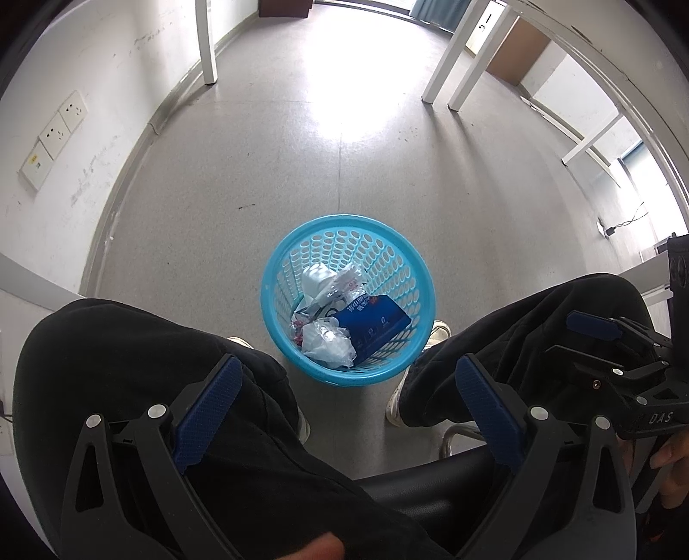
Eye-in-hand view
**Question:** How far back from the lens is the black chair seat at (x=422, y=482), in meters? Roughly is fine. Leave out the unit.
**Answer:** 0.19

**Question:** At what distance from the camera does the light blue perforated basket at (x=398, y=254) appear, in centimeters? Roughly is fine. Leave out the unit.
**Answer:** 44

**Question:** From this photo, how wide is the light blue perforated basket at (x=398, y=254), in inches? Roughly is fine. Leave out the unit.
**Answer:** 10

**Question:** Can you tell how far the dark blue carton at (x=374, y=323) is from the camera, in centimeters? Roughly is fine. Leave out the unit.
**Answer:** 44

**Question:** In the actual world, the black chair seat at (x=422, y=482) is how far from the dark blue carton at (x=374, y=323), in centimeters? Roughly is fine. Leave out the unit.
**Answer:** 28

